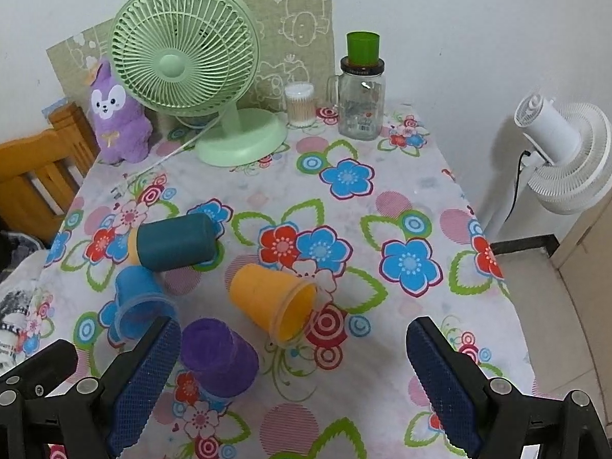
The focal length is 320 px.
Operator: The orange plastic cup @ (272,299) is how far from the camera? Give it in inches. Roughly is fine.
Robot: Approx. 12 inches
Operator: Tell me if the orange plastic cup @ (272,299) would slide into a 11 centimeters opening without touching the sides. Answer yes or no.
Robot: Yes
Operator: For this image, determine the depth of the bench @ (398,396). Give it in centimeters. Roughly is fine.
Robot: Approx. 28 centimeters
